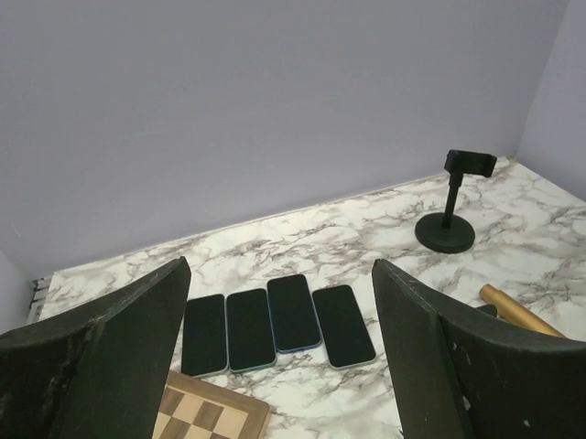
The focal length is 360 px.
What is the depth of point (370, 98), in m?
0.723
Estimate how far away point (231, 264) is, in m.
0.697
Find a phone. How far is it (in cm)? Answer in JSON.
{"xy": [346, 338], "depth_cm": 54.2}
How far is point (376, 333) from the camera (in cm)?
55.1
